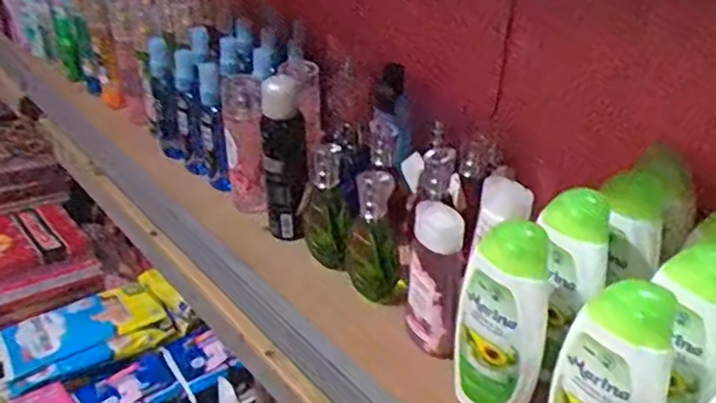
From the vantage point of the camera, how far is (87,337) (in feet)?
2.95

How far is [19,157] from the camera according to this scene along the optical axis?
1.08 metres

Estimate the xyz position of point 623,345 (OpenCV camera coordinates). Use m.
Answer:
(0.151, 0.082, 0.369)

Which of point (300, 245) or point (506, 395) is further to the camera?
point (300, 245)

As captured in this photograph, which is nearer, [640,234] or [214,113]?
[640,234]

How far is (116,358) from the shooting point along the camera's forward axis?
2.926 ft

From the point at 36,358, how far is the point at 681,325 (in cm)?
80.0

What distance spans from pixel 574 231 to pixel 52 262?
0.90m

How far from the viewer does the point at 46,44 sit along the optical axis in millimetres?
1022

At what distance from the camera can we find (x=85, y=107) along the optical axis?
97.7 cm

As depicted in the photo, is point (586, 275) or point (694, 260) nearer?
point (694, 260)

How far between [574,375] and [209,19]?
2.219ft

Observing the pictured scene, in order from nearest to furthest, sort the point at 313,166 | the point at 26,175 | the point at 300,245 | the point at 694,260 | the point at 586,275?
the point at 694,260 → the point at 586,275 → the point at 313,166 → the point at 300,245 → the point at 26,175

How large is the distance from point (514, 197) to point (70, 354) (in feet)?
2.19

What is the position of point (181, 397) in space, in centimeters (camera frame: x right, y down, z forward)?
(-23.0, 25.5, 84.4)

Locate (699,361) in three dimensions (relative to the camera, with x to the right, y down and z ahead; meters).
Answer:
(0.218, 0.103, 0.414)

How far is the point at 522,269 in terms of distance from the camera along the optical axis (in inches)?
16.66

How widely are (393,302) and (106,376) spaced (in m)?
0.48

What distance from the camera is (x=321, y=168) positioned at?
0.58m

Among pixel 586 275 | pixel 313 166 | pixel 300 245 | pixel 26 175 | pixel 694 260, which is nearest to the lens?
pixel 694 260

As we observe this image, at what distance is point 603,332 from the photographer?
379 mm

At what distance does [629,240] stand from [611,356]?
0.415 ft

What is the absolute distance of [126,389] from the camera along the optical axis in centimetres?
84.7
